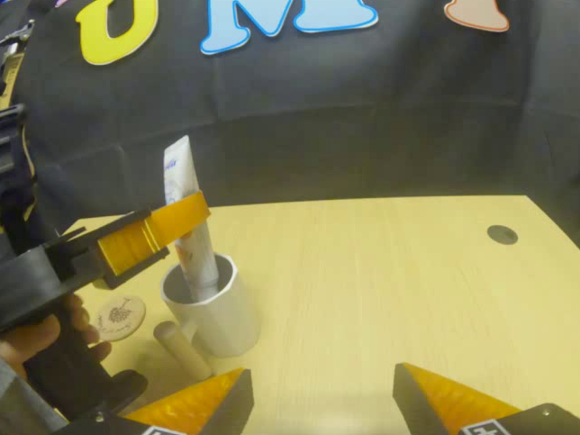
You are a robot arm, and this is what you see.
Query: Estimate the distance from the camera to point (x=399, y=98).
Result: approx. 469 millimeters
Query: What's the camera's distance to the light wooden table @ (x=418, y=285)?
Result: approx. 337 millimeters
Query: What distance separates the tube @ (x=181, y=177) from the camera?
Result: approx. 217 millimeters
Query: What depth does the camera see point (x=482, y=365) at?
Result: approx. 211 millimeters
Query: From where this photo was taken, how far away is point (x=550, y=145)?
Result: approx. 417 millimeters
Query: Which sits in front relative to the camera, the round brown coaster @ (x=118, y=317) or the white cup @ (x=224, y=330)?
Result: the white cup
